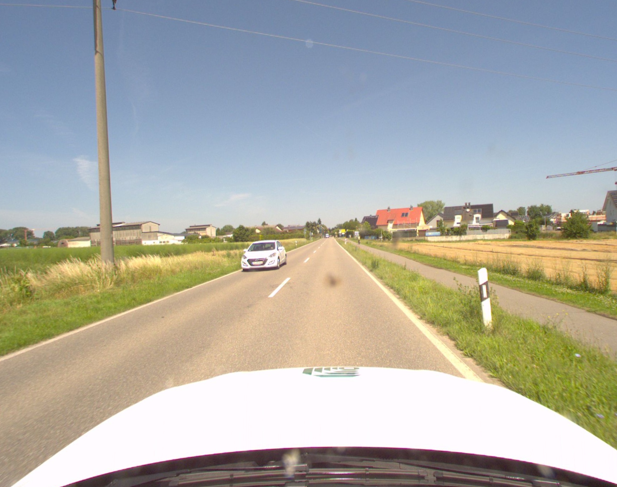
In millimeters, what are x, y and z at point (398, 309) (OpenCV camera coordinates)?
(1854, 1322, 7009)

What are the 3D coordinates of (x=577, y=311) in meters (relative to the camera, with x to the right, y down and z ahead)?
(6.36, 1.59, 7.94)

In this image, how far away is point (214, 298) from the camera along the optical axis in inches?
365

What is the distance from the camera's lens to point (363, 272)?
1423cm

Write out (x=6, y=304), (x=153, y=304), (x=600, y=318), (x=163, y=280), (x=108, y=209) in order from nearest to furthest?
(x=600, y=318)
(x=153, y=304)
(x=6, y=304)
(x=108, y=209)
(x=163, y=280)

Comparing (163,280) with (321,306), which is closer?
(321,306)

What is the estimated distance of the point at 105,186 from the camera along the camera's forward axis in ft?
40.3

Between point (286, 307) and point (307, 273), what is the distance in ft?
21.9

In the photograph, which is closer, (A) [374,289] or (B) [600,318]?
(B) [600,318]

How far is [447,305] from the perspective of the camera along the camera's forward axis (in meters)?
6.42

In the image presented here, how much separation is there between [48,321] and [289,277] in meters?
7.24

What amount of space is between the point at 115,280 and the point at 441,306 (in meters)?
10.2

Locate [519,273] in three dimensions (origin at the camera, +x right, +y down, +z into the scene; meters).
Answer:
(8.86, 1.22, 14.15)

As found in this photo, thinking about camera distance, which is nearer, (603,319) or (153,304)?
(603,319)

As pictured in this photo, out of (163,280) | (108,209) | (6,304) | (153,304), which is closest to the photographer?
(153,304)

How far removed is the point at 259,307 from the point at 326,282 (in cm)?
403

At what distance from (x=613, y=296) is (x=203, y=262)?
57.1 ft

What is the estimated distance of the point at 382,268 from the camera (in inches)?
580

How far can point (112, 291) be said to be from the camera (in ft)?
35.1

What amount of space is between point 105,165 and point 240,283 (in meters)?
6.17

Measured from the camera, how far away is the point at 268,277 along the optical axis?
1355cm

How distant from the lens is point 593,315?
24.6 ft

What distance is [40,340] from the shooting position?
6.02m
